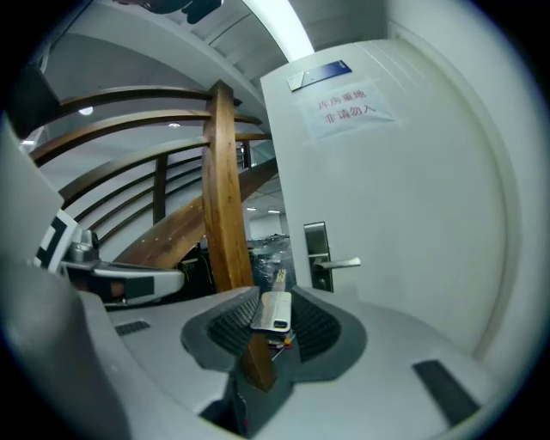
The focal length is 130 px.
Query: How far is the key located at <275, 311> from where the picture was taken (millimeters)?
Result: Looks like 89 millimeters.
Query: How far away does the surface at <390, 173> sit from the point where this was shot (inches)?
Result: Close to 11.4 inches.
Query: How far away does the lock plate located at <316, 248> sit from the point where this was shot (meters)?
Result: Depth: 0.394 meters.
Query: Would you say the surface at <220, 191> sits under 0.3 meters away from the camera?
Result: no
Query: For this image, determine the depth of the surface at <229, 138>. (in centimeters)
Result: Approximately 67.3 centimeters.
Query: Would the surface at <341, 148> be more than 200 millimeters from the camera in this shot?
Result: yes
